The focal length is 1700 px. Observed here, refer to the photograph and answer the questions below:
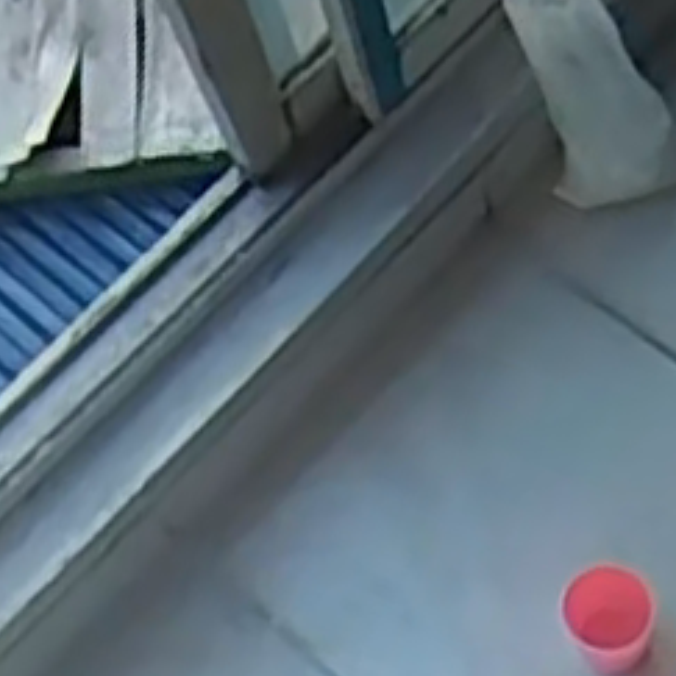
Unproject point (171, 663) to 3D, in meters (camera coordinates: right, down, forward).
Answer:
(-0.136, 0.266, 1.397)

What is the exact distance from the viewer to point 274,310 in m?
1.465

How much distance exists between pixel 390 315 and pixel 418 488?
153 millimetres

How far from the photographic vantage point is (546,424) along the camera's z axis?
4.833ft

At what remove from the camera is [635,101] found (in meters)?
1.457

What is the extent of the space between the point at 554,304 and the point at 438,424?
5.87 inches

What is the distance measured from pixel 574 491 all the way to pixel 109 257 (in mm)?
1268

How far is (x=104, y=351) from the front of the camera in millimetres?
1427

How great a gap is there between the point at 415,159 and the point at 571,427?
26.8 centimetres

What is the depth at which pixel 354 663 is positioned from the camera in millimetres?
1414

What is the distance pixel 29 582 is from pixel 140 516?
0.338ft

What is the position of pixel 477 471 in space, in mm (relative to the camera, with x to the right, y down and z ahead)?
(120, 115, 1464)

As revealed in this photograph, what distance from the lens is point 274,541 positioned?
56.79 inches

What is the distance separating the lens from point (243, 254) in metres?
1.456

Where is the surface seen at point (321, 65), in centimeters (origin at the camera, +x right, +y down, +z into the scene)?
(-1.2, -21.8, 138.8)

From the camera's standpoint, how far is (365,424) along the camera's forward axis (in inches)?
58.25

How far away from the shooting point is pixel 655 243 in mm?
1500

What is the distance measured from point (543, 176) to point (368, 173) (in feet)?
0.548
